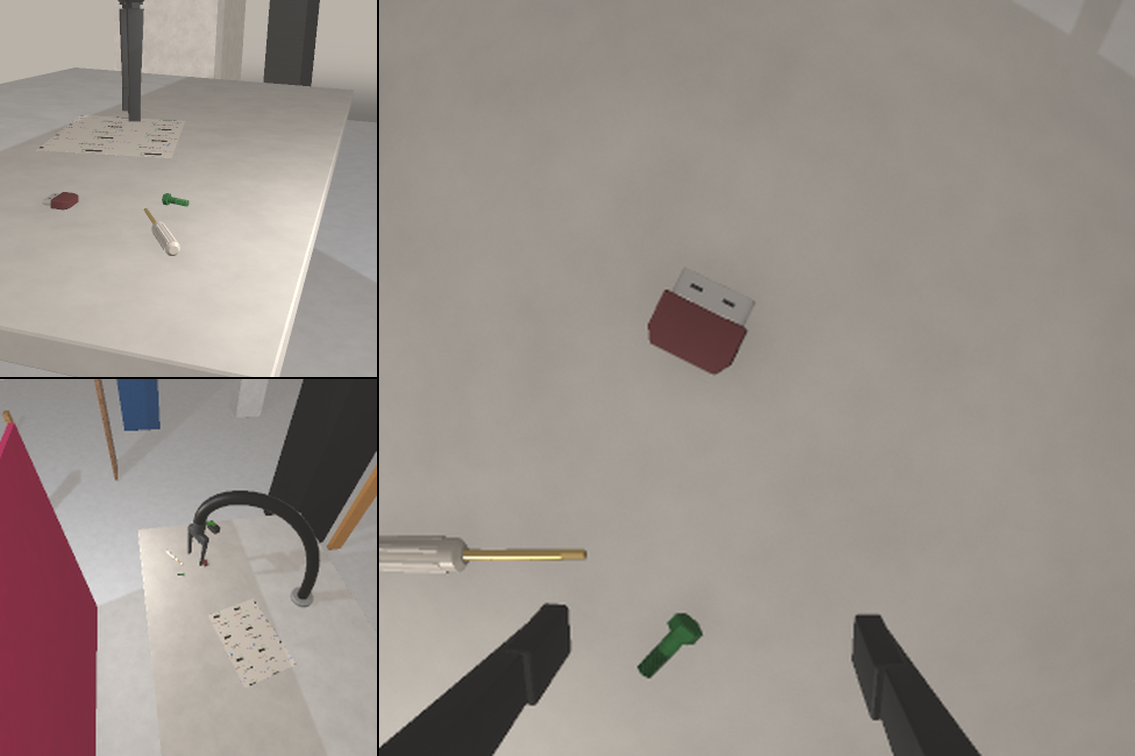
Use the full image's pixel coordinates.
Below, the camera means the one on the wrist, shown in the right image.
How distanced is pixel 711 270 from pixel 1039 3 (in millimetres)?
199

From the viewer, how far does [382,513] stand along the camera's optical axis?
249 mm

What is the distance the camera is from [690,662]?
246mm

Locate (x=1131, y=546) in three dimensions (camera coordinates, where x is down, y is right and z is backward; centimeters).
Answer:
(7.6, 16.8, -23.9)

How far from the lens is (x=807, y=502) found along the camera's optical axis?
0.243m

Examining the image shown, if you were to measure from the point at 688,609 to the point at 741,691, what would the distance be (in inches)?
1.75

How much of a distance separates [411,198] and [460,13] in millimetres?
95

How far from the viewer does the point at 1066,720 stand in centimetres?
24.2

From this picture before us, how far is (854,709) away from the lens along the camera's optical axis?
9.63 inches

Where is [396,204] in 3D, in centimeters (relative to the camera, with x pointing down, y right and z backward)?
(-7.9, -16.4, -24.5)

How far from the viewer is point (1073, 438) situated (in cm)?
23.9

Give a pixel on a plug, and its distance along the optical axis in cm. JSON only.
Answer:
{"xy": [700, 321], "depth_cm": 23.2}

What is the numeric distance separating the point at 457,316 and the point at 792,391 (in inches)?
5.69

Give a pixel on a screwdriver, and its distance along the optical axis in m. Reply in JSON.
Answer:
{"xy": [439, 553], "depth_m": 0.233}

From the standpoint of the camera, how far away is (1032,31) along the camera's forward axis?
23.4 cm

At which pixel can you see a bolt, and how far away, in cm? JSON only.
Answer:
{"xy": [671, 642], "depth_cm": 23.6}

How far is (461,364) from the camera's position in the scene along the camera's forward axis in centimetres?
24.6
